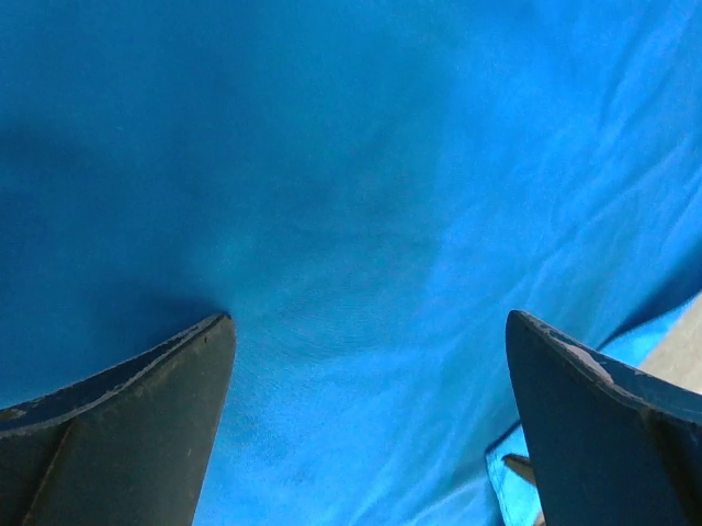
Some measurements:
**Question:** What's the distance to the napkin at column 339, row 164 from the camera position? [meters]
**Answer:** approximately 0.153 m

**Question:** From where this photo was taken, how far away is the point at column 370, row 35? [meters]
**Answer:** approximately 0.140 m

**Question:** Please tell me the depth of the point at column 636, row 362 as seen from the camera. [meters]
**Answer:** approximately 0.395 m

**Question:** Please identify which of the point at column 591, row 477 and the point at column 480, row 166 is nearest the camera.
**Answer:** the point at column 591, row 477

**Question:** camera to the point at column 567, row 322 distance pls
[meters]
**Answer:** approximately 0.296 m

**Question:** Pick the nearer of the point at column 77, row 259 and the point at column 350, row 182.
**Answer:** the point at column 77, row 259

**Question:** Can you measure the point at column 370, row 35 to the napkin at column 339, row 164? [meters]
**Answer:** approximately 0.039 m

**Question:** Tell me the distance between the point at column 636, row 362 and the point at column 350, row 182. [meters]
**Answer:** approximately 0.360 m

